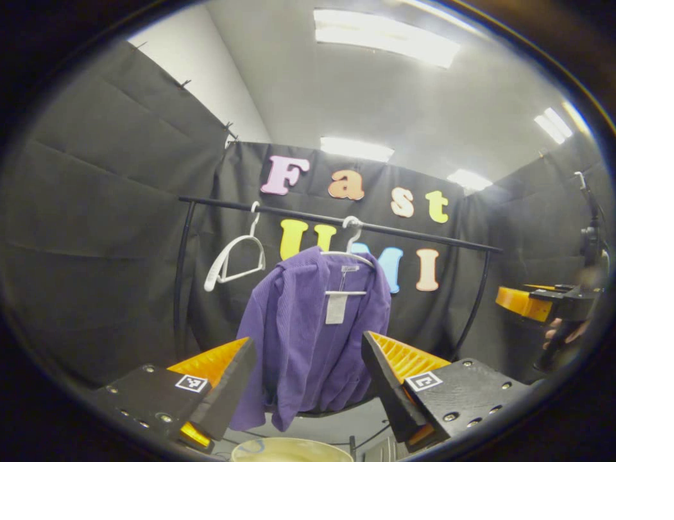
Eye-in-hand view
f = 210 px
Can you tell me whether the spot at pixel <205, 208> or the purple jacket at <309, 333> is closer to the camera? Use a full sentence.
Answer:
When the spot at pixel <205, 208> and the purple jacket at <309, 333> are compared by distance to the camera, the closer is the purple jacket at <309, 333>.
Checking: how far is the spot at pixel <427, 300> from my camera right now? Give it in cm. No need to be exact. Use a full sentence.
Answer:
The spot at pixel <427, 300> has a depth from the camera of 107 centimeters.
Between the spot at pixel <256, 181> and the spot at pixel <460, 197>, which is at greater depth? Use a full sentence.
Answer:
Between the spot at pixel <460, 197> and the spot at pixel <256, 181>, the one that lies farther from the camera is the spot at pixel <256, 181>.
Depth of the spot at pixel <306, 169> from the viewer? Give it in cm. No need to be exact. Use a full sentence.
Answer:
The camera's distance to the spot at pixel <306, 169> comes out to 142 centimeters.
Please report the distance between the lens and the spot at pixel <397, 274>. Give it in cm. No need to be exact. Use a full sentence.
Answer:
The camera is separated from the spot at pixel <397, 274> by 114 centimeters.
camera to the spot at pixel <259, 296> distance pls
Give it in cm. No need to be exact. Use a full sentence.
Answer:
Relative to the camera, the spot at pixel <259, 296> sits at a depth of 36 centimeters.
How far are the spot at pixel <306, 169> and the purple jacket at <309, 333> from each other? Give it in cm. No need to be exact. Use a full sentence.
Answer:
As the crow flies, the spot at pixel <306, 169> to the purple jacket at <309, 333> is 128 centimeters.
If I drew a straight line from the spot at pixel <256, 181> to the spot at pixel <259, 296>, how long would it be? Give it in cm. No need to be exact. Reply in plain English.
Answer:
Straight-line distance, the spot at pixel <256, 181> to the spot at pixel <259, 296>: 119 centimeters.
